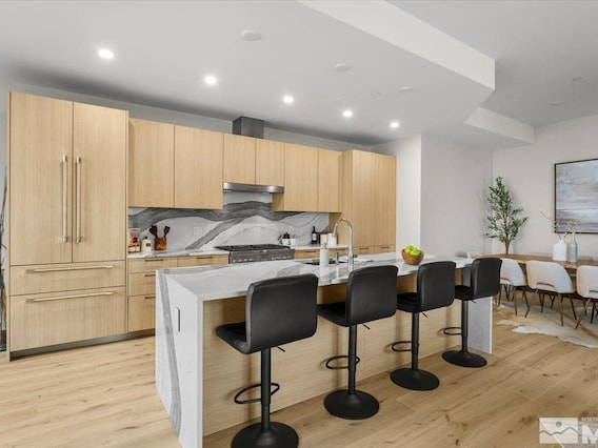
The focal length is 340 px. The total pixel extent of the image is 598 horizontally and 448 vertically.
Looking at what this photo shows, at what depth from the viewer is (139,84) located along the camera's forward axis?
3.63 meters

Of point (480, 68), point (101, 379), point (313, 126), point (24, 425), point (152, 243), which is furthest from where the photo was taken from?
point (313, 126)

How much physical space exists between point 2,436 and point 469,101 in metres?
4.95

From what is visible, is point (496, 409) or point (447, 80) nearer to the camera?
point (496, 409)

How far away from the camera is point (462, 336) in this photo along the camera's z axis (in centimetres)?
310

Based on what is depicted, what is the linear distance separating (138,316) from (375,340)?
2499mm

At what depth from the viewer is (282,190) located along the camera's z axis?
4.95m

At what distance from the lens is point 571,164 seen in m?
5.51

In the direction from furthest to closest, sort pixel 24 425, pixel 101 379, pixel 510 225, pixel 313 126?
pixel 510 225
pixel 313 126
pixel 101 379
pixel 24 425

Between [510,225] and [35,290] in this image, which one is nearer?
[35,290]

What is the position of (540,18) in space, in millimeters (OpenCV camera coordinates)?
(2006, -1706, 2746)

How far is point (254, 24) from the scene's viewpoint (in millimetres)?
2485

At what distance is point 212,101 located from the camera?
13.5 ft

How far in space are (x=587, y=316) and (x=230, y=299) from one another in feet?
16.7

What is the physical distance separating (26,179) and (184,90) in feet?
5.66

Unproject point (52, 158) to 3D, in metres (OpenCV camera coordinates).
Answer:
(-2.33, -0.62, 3.31)

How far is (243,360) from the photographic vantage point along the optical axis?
222 centimetres

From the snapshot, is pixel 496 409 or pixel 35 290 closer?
pixel 496 409

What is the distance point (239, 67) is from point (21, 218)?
7.94 feet

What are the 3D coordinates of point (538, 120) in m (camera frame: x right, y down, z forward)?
(4.02, -1.74, 5.56)

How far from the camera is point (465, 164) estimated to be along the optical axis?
6156mm

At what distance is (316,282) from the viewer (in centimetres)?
194

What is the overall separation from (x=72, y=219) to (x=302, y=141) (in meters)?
3.41
